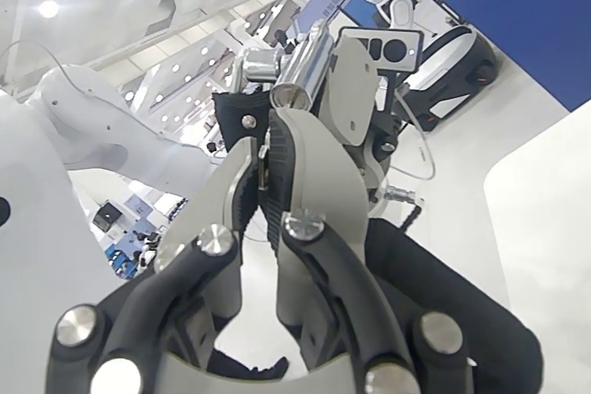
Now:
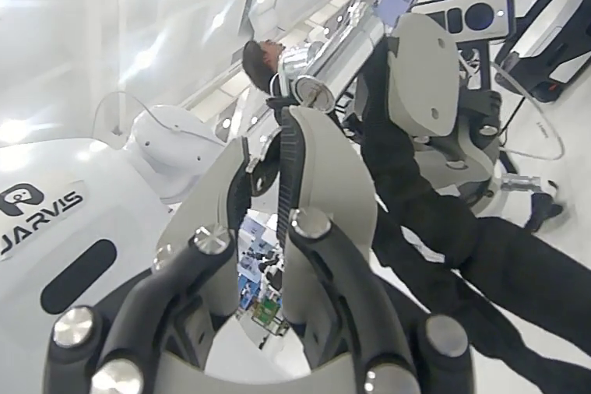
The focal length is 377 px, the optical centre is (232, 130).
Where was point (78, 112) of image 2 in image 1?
out of view
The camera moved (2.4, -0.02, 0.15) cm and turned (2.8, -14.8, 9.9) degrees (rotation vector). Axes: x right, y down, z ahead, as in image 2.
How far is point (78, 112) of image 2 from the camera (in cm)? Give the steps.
In image 1: out of view, so can't triangulate
Estimated depth ≈ 449.5 cm
